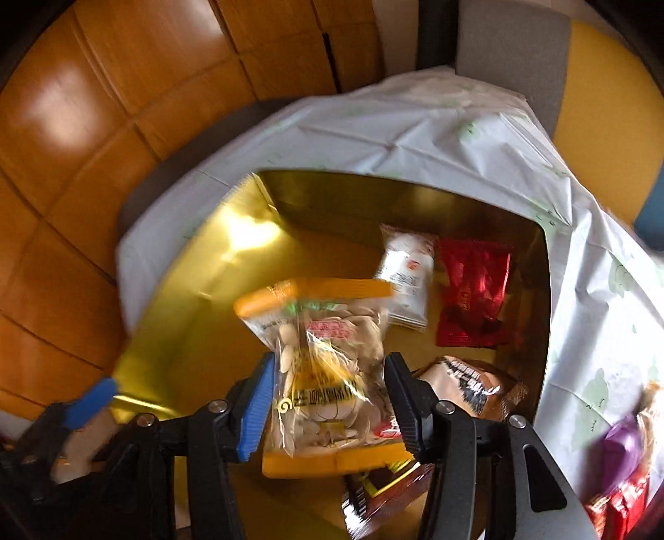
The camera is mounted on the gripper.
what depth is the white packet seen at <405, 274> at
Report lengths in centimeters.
18.0
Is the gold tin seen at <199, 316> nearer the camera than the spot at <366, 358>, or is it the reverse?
spot at <366, 358>
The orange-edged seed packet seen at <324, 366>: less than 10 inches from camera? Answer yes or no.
Yes
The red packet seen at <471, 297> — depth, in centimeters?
14.5
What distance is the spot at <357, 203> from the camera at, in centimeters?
22.3
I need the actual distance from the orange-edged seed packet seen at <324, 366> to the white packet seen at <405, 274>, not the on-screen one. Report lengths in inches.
4.0
